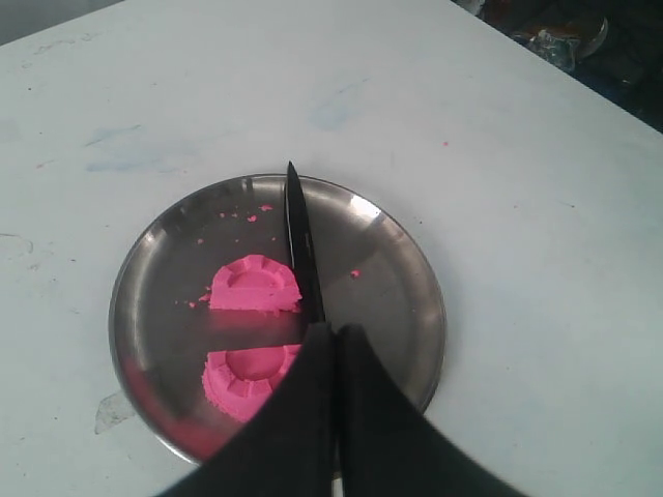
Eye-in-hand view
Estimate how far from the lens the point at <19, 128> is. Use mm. 483 mm
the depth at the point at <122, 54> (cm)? 56.8 cm
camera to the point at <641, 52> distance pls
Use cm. 214.6 cm
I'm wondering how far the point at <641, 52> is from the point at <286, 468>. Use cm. 256.9 cm
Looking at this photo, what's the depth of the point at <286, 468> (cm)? 6.4 cm
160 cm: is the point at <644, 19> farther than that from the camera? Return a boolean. true
